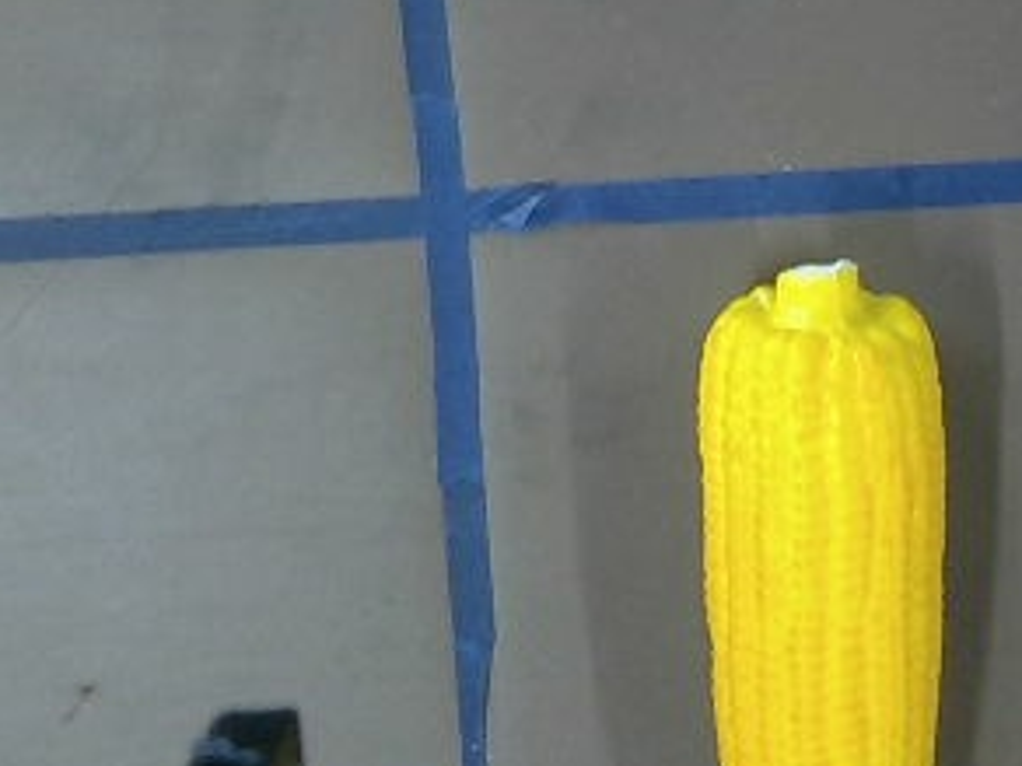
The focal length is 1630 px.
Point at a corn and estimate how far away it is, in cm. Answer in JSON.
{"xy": [820, 383], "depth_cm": 31.9}
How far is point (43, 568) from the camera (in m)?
0.374
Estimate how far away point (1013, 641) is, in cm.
37.3
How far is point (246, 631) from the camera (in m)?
0.376
